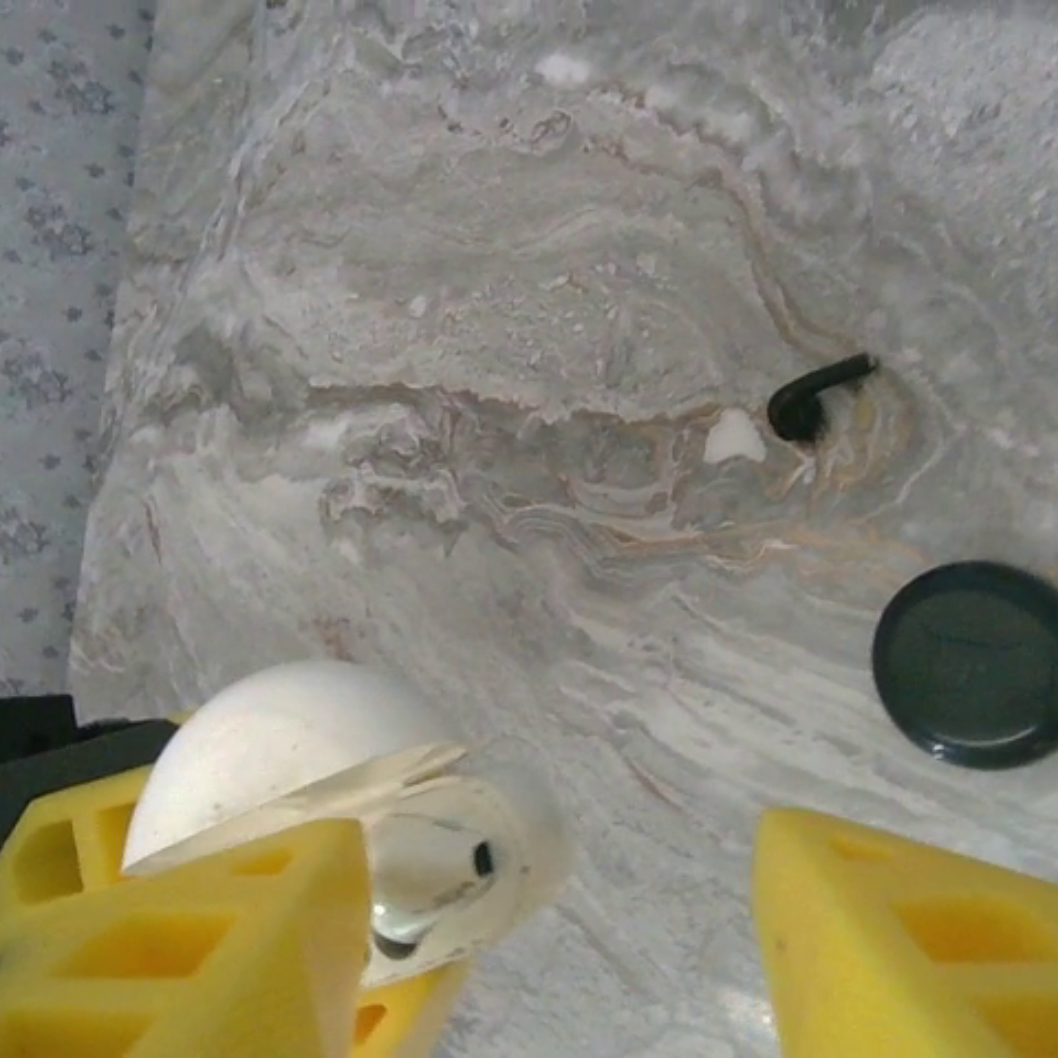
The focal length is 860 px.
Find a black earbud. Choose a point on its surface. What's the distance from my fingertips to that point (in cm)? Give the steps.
Where the fingertips would meet: pixel (561, 855), depth ~ 9.3 cm
Black earbud: pixel (796, 413), depth ~ 24.9 cm
Ahead = object depth - fingertip depth = 24.9 - 9.3 = 15.6 cm
Right of the fingertips ~ 7.0 cm
Down from the fingertips ~ -6.9 cm
Straight-line distance = sqrt(ahead**2 + right**2 + down**2) = sqrt(15.6**2 + 7.0**2 + (-6.9)**2) = 18.4 cm
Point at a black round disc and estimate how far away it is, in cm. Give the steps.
Location: (981, 655)
Edges: (985, 563), (985, 768)
Apparent span = 768 - 563 = 205 px
True span ~ 4.7 cm
Depth = focal length * true span / apparent span = 860 * 4.7 / 205 = 19.7 cm
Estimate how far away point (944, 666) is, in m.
0.203
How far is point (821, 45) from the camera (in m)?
0.266
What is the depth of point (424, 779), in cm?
10.3
